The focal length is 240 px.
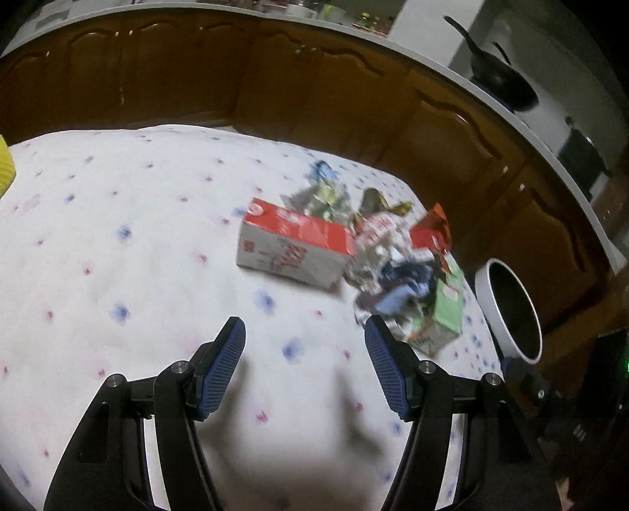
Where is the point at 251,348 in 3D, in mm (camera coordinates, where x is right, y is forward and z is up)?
(-34, 152, -59)

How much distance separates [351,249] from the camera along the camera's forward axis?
0.17 meters

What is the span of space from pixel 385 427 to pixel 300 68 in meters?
1.14

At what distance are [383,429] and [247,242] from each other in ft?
0.56

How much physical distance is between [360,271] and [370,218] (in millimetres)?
47

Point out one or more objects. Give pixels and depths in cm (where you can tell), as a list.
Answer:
- red foil wrapper (431, 232)
- bin (509, 311): 35.0 cm
- flowered white tablecloth (118, 236): 15.9 cm
- green box (446, 311): 17.7 cm

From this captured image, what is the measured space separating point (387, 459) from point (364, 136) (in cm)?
87.1

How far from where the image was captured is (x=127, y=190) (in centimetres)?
18.8

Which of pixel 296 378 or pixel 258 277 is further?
pixel 258 277

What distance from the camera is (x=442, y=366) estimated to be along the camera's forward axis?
191 millimetres

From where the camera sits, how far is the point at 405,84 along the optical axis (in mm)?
562

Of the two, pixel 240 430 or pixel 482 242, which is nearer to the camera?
pixel 240 430

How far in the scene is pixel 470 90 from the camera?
421mm

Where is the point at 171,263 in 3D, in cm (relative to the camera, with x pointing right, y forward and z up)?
(-10.1, 16.6, -0.3)

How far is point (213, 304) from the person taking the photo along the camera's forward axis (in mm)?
161

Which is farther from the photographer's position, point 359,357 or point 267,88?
point 267,88

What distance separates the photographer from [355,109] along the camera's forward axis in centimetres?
73.2

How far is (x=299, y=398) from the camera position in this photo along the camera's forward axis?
0.460 ft
